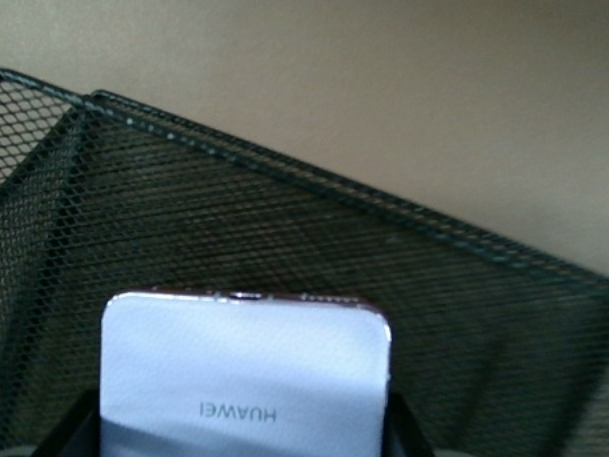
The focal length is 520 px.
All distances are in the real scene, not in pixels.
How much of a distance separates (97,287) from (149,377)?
3.99 inches

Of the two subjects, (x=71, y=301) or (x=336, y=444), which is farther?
(x=71, y=301)

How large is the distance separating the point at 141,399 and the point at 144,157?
0.106 metres

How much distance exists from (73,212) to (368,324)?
0.463 ft

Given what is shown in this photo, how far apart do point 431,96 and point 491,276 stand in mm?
78

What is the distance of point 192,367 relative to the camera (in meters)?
0.132

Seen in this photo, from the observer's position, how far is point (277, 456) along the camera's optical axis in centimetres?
13.2

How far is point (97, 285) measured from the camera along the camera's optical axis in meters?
0.219

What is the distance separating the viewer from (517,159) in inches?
8.36

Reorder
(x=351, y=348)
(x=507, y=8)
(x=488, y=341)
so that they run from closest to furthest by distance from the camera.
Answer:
(x=351, y=348)
(x=507, y=8)
(x=488, y=341)

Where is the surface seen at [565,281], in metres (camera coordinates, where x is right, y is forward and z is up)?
(0.109, 0.219, -0.022)

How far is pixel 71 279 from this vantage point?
0.716ft

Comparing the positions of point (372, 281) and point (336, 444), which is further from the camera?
point (372, 281)

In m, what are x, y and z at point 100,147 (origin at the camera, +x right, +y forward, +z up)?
(-0.083, 0.204, 0.033)

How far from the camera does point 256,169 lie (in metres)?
0.205

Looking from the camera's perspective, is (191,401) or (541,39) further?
(541,39)

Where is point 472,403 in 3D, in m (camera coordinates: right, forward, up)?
(0.074, 0.230, -0.077)

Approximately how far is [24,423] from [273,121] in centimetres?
17.1

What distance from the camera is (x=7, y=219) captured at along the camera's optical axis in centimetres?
17.9

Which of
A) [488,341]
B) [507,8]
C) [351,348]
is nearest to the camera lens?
[351,348]

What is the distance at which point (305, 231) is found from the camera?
21.4 centimetres

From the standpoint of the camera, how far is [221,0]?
200mm

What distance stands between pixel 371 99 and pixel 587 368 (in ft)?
0.489
